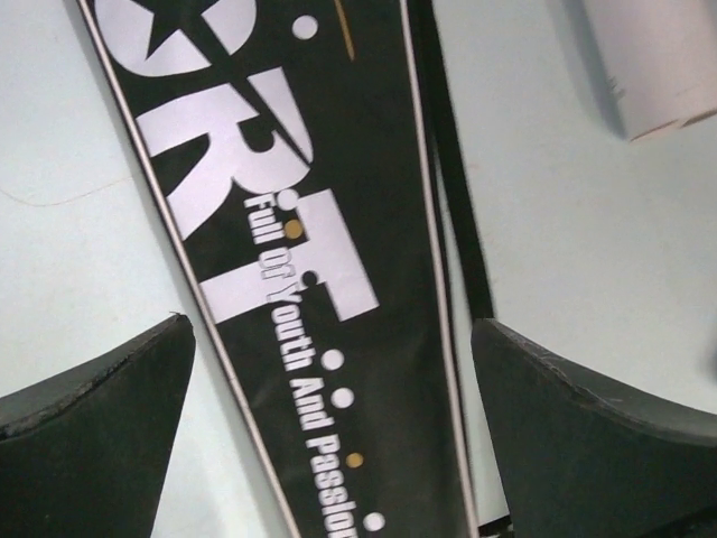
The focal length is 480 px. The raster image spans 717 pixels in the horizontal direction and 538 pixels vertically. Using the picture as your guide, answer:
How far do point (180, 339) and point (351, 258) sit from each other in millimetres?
185

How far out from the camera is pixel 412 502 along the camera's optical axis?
298mm

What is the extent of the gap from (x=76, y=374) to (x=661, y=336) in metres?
0.393

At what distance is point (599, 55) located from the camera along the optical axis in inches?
14.67

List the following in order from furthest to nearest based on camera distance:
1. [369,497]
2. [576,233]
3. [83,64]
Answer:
[576,233] → [83,64] → [369,497]

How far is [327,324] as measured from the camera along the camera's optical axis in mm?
305

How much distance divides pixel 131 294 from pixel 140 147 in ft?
0.317

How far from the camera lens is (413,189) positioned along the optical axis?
32.0 cm

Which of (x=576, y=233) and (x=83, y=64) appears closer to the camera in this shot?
(x=83, y=64)

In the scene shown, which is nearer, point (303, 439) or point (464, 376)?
point (303, 439)

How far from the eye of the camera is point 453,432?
303 millimetres

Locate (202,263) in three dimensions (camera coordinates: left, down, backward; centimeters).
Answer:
(10.0, -0.3, -30.4)

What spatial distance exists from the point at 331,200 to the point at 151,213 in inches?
4.80

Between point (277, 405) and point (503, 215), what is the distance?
0.677 feet

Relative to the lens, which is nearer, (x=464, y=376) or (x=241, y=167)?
(x=241, y=167)

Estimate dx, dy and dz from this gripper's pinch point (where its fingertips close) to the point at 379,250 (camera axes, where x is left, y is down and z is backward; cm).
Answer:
(-2.2, -3.0, -16.4)

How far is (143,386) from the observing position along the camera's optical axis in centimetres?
10.8

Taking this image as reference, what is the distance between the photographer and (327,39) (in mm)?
322

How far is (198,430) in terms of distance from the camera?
1.031 ft

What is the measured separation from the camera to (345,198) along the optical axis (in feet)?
1.033

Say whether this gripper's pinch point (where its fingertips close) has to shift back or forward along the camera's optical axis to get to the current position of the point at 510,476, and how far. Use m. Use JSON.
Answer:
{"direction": "back", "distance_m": 0.030}

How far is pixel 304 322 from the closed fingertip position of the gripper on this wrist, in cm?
15.8

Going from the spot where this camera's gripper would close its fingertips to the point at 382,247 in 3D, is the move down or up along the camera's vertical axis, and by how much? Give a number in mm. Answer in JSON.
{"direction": "up", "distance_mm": 32}

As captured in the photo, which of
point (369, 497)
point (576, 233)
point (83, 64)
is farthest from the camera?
point (576, 233)

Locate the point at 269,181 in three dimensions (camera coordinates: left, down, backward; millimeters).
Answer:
(58, -57, -310)

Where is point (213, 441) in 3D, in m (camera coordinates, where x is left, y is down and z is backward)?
(0.097, 0.114, -0.315)

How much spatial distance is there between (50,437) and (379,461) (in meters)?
0.251
